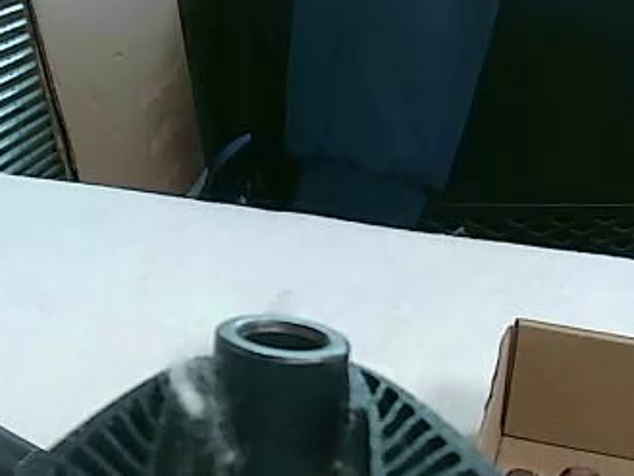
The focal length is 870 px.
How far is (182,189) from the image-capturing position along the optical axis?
1.518m

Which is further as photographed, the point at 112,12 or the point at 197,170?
the point at 197,170

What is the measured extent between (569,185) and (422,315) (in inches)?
10.89

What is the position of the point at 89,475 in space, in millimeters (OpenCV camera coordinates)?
(-27, 28, 103)

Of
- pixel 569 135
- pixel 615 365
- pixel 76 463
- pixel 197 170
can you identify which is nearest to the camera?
pixel 76 463

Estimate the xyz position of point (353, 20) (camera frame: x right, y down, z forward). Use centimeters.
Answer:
(2.0, -12.0, 48.0)

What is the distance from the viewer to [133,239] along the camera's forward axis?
459mm

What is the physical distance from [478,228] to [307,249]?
0.792 feet

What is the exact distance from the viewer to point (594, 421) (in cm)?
30.2

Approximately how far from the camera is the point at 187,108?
5.051ft

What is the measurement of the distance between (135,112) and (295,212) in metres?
0.890

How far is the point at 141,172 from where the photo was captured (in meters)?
1.386

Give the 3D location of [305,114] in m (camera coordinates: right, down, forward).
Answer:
(-0.007, -0.072, 0.509)

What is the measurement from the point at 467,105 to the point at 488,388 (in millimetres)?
205

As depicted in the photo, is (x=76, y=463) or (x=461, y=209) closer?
(x=76, y=463)

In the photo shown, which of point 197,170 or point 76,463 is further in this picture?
point 197,170

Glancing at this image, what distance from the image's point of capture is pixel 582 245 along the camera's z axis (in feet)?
2.213

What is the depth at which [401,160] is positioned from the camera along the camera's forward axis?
492 mm

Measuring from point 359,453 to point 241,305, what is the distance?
0.284m

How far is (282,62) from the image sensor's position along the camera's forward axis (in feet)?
1.992

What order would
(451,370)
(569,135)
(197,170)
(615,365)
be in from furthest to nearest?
(197,170)
(569,135)
(451,370)
(615,365)

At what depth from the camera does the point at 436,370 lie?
1.172 feet

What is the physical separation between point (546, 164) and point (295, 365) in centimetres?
52.4
